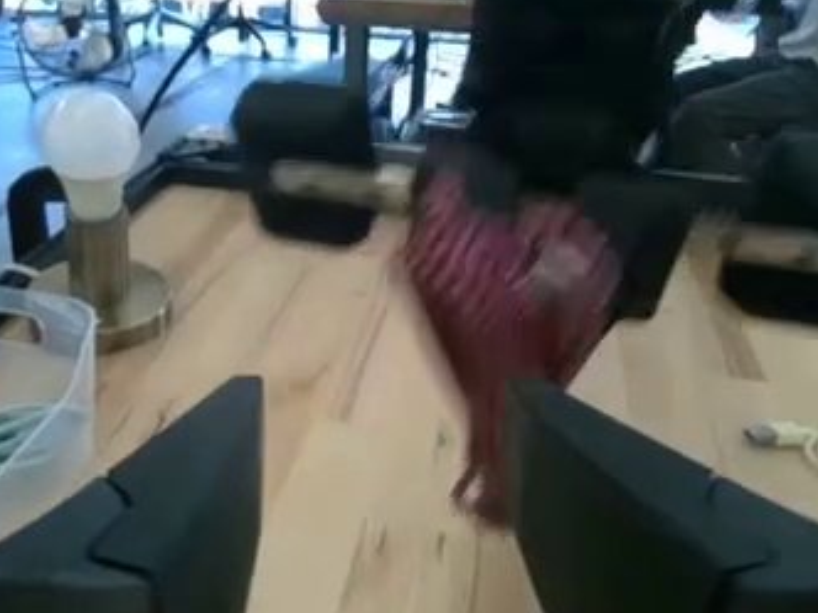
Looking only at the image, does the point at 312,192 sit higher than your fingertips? Yes.
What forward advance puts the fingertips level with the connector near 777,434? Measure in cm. Counting only the direction the gripper points, the connector near 777,434 is ahead of the jaw tips by 28.6 centimeters.
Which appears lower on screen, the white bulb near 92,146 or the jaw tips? In the image, the jaw tips appear lower than the white bulb near 92,146.
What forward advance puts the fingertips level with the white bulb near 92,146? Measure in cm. Counting only the direction the gripper points, the white bulb near 92,146 is ahead of the jaw tips by 37.2 centimeters.
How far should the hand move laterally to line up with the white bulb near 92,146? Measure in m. The off-center distance of the white bulb near 92,146 from the gripper centerline is 0.142 meters to the left.
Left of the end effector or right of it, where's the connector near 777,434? Relative to the gripper, the connector near 777,434 is on the right.
